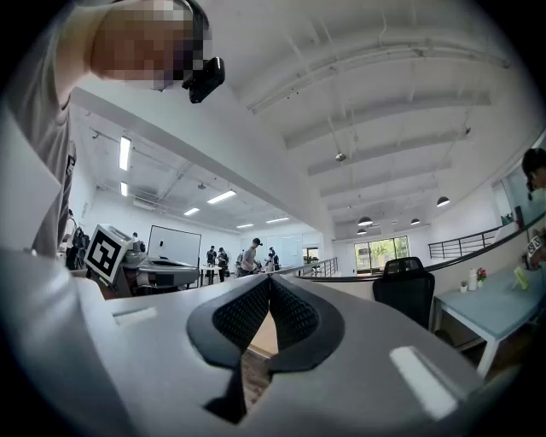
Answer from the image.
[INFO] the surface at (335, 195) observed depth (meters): 4.967
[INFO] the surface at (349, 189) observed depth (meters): 4.507
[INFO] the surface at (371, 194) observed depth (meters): 4.758
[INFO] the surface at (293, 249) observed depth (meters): 5.953
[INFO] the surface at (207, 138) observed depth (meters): 1.154
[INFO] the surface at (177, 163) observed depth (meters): 2.907
